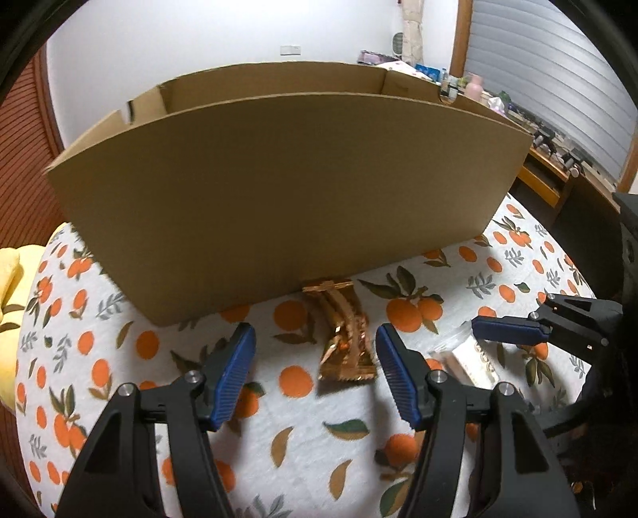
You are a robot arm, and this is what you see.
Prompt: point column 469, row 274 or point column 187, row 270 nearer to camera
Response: Point column 187, row 270.

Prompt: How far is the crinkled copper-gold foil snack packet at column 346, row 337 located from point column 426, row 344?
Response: 5.8 cm.

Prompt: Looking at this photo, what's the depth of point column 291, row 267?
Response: 13.6 cm.

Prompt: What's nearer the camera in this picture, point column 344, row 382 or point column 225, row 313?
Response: Point column 344, row 382.

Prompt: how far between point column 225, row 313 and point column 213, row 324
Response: 1.1 cm.

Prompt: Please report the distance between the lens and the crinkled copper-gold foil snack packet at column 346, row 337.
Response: 12.3 cm.

